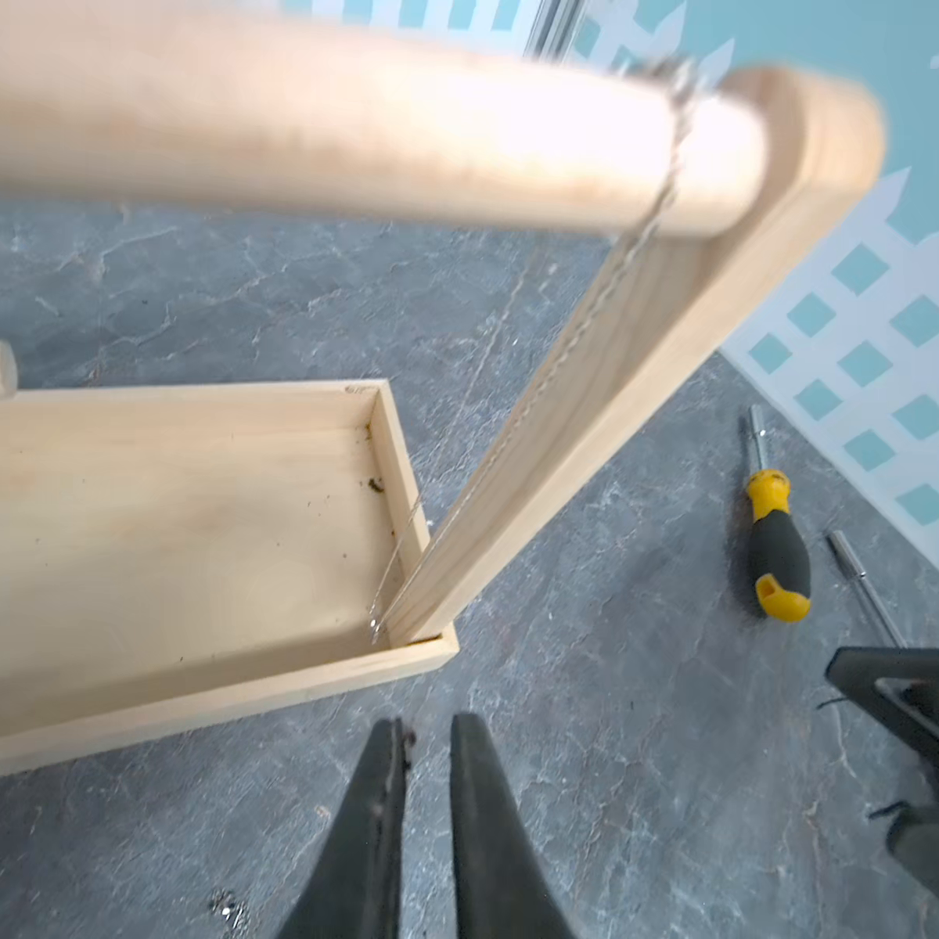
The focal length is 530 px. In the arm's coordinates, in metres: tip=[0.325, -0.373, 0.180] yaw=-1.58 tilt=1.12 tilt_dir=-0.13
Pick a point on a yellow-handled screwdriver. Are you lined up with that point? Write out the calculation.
Yellow-handled screwdriver: pixel (778, 552)
Going straight down, the gripper lands at: (320, 819)
Error right in the picture: about 0.279 m
Error up in the picture: about 0.141 m
Picture right, in the arm's axes = (cos(yaw), sin(yaw)) = (cos(-1.58), sin(-1.58)) = (-0.009, -1.000)
Picture up, in the arm's axes = (-sin(yaw), cos(yaw)) = (1.000, -0.009)
Move = error right * picture right + error up * picture up = 0.279 * (-0.009, -1.000) + 0.141 * (1.000, -0.009) = (0.138, -0.280) m
Goal = tip + move = (0.325, -0.373) + (0.138, -0.280) = (0.463, -0.653) m
Distance to move = sqrt(0.138^2 + (-0.280)^2) = 0.312 m
Lined up (within 0.02 m)? 0.312 >= 0.02, so no
